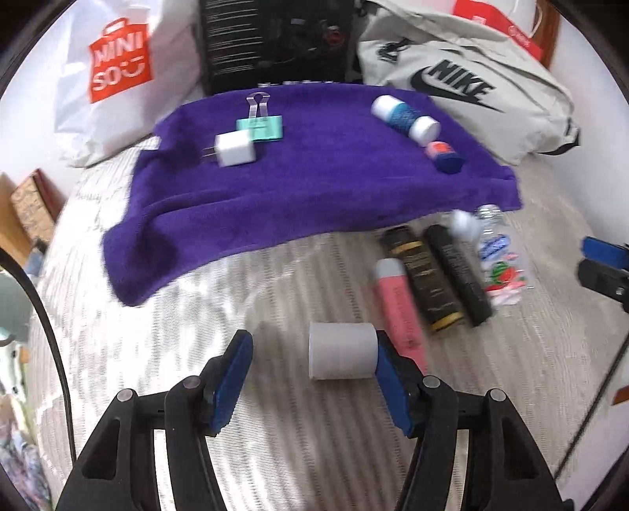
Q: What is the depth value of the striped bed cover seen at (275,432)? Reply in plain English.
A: In this image, the depth of the striped bed cover seen at (275,432) is roughly 10.4 cm.
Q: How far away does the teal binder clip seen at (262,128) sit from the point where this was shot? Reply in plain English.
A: The camera sees the teal binder clip seen at (262,128) at a depth of 20.1 cm.
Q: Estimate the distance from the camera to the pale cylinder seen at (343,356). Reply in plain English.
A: The z-distance from the camera to the pale cylinder seen at (343,356) is 10.4 cm.
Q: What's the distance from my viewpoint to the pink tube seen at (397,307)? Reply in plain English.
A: From the viewpoint of this photo, the pink tube seen at (397,307) is 12.9 cm away.
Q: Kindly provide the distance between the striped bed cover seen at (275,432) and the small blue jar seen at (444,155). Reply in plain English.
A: The distance from the striped bed cover seen at (275,432) to the small blue jar seen at (444,155) is 26.2 cm.
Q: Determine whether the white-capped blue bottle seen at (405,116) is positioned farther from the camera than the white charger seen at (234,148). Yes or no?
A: yes
